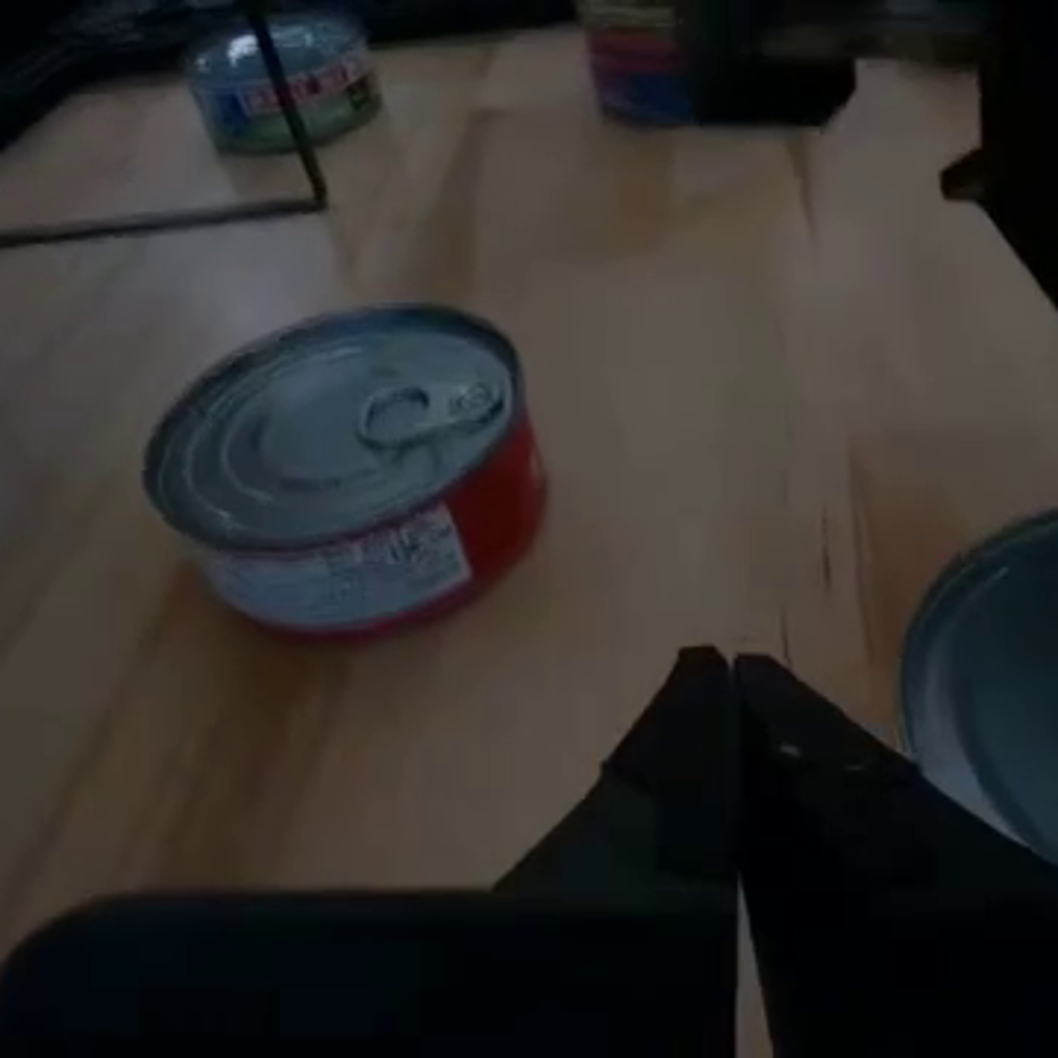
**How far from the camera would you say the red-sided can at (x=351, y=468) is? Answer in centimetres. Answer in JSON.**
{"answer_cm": 20.2}

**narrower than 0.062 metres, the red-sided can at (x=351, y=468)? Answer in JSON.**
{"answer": false}

